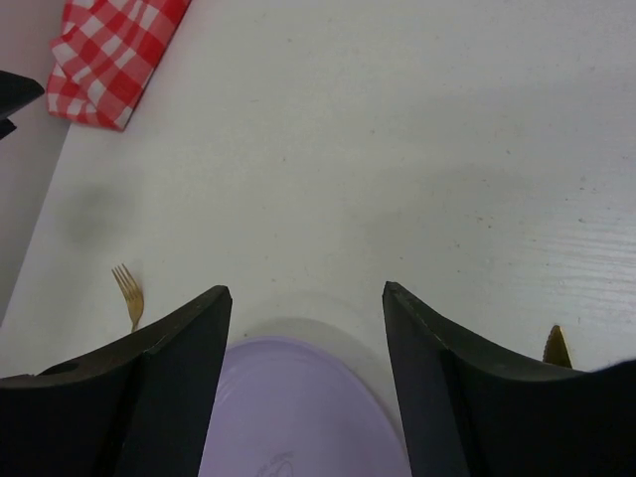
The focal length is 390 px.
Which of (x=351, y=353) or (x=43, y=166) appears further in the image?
(x=43, y=166)

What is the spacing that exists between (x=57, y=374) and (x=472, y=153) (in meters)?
0.24

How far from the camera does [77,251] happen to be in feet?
1.60

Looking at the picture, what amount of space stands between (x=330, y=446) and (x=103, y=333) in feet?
0.95

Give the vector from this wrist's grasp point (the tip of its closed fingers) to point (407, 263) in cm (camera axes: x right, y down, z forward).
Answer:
(6.1, -0.5, 9.9)

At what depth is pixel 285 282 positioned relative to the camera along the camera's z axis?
29.7 cm

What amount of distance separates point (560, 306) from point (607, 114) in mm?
106

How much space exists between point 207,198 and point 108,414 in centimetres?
32.2

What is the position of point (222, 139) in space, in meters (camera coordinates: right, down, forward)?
(-0.094, -0.098, 0.378)

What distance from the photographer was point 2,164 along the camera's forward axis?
23.04 inches

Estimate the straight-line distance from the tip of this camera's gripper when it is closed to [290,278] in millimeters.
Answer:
148

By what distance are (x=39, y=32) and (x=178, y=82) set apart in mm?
342

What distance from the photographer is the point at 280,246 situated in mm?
308

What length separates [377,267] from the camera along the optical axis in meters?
0.26

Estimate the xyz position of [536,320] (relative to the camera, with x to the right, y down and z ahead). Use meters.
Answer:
(0.113, 0.041, 0.203)

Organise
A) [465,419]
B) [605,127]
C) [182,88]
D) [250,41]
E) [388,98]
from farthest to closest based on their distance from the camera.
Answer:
[182,88] → [250,41] → [388,98] → [605,127] → [465,419]

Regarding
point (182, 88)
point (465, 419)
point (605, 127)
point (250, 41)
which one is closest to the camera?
point (465, 419)

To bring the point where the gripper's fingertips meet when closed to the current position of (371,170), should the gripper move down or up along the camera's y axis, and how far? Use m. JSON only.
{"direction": "up", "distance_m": 0.069}

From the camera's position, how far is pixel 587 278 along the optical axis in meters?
0.20

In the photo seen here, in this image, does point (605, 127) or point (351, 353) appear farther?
point (351, 353)

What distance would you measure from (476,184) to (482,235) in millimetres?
32

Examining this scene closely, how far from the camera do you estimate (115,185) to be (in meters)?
0.47

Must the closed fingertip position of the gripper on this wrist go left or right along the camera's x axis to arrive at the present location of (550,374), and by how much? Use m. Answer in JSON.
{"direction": "right", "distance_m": 0.042}

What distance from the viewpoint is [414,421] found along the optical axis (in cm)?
10.1

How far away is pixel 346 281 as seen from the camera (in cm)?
26.9

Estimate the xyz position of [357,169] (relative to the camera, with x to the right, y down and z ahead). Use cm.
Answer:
(2.7, -5.1, 28.1)

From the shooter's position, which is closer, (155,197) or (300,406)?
(300,406)
